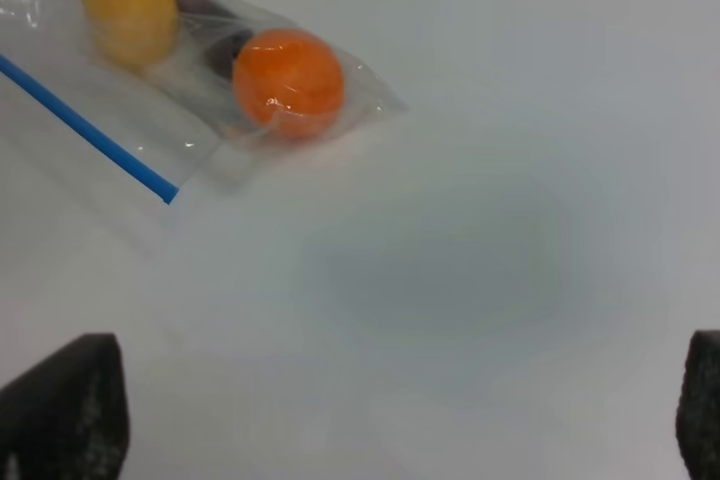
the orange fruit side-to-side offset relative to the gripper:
0.063 m left
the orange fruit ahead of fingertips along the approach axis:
0.375 m
